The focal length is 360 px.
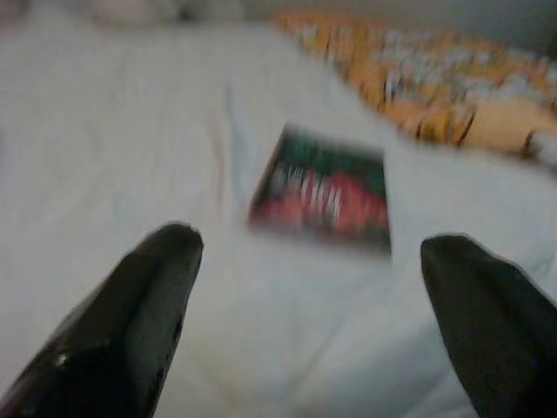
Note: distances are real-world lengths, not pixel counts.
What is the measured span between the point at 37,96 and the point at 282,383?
543mm

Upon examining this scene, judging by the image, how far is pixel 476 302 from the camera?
7.4cm

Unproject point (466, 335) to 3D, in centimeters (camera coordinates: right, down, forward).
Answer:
(4.1, 2.8, 7.8)

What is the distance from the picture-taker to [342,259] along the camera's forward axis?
320mm

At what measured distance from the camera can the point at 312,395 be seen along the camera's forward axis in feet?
0.85

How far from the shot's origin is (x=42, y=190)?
345 mm

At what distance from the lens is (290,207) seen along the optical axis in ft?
1.14

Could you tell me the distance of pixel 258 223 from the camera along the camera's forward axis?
33.9 centimetres

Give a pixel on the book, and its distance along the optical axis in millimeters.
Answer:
(323, 189), 385 millimeters

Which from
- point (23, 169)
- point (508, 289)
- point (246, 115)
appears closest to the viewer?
point (508, 289)

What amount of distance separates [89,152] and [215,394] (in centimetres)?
31.2

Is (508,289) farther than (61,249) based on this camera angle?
No

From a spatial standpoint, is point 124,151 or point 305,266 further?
point 124,151

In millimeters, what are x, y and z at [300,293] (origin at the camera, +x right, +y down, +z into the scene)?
(16, 69, 292)

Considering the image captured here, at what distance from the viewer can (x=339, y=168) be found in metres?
0.43

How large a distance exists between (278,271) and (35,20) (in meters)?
0.99

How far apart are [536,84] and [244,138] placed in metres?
0.80

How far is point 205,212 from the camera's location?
1.140 feet
